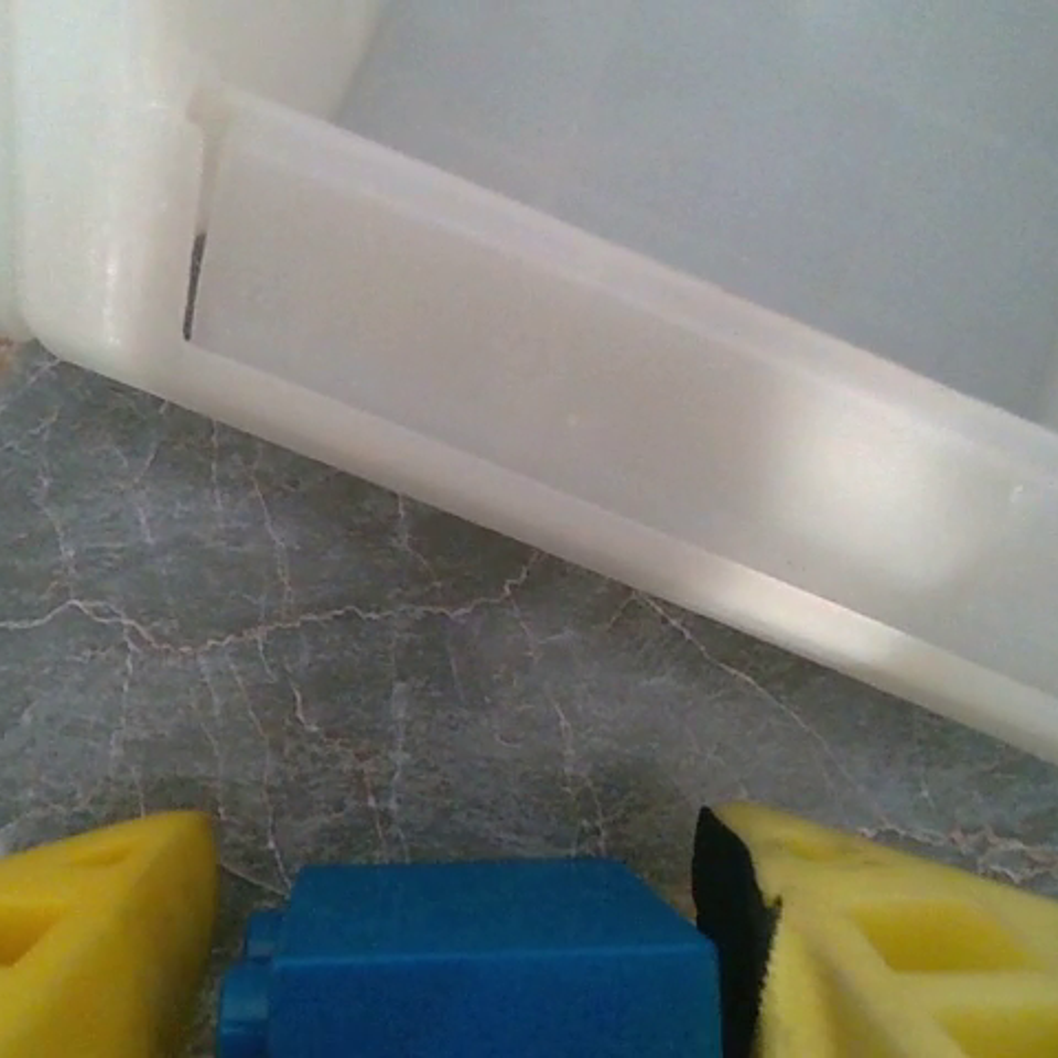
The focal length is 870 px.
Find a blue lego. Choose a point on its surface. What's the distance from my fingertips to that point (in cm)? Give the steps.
Where the fingertips would meet: at (449, 851), depth ~ 9.4 cm
Blue lego: at (534, 957), depth ~ 7.2 cm
Ahead = object depth - fingertip depth = 7.2 - 9.4 = -2.2 cm
Right of the fingertips ~ 0.7 cm
Down from the fingertips ~ 0.1 cm
Total distance = sqrt(ahead**2 + right**2 + down**2) = sqrt((-2.2)**2 + 0.7**2 + 0.1**2) = 2.3 cm
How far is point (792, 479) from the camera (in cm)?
7.1
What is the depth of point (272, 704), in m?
0.104
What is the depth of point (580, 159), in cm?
11.4
